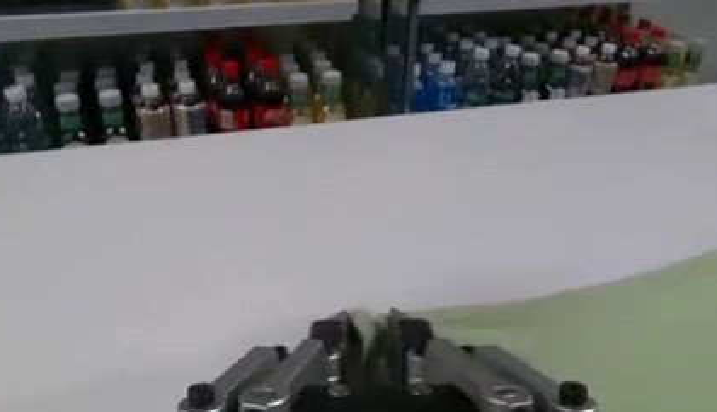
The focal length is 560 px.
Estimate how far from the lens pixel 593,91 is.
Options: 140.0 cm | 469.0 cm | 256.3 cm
140.0 cm
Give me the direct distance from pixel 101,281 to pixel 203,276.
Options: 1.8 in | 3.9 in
1.8 in
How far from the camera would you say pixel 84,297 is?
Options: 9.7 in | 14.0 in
9.7 in
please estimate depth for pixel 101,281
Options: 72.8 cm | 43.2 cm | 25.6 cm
25.6 cm
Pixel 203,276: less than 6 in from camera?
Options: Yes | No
No
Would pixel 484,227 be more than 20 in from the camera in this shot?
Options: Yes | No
No
